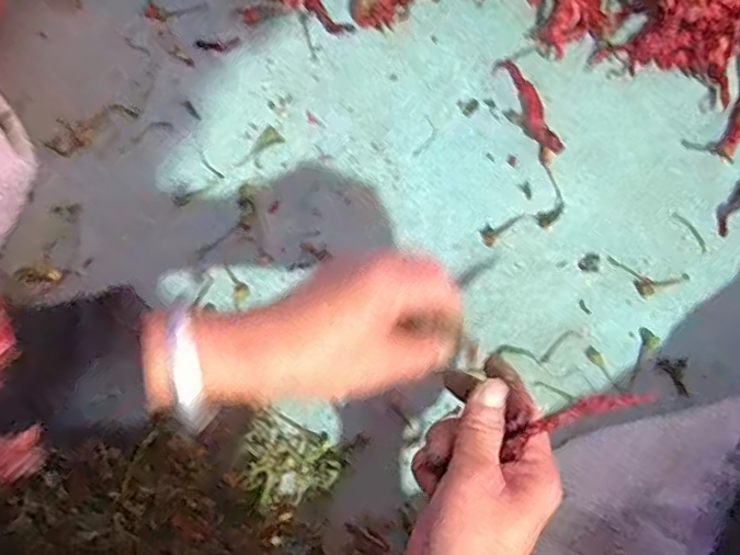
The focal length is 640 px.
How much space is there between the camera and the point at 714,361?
44.5cm

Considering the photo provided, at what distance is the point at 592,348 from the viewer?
459 mm

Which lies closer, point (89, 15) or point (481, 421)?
point (481, 421)

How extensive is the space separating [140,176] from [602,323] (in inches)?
14.48

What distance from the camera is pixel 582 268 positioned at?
18.65 inches

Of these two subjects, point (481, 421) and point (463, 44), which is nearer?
point (481, 421)

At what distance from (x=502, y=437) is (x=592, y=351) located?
169 mm

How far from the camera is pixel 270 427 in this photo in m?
0.453

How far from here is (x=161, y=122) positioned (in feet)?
1.698

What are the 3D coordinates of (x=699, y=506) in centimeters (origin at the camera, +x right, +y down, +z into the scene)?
(21.1, 14.7, 39.7)

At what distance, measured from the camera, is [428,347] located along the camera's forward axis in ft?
1.099

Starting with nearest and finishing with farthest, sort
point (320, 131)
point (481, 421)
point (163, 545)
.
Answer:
point (481, 421), point (163, 545), point (320, 131)

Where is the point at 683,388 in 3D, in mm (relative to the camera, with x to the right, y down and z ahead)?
(223, 79, 441)

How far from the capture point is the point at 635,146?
491mm

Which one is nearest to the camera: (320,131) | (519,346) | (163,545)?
(163,545)

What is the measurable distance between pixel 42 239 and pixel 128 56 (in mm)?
162

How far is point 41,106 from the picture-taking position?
52.5cm

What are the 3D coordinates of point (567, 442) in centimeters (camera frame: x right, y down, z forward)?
(13.8, 11.5, 43.9)

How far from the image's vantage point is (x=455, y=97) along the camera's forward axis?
0.511 m

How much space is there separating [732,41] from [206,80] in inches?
16.32

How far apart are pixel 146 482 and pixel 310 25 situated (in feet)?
1.209

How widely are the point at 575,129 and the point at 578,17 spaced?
0.298 feet
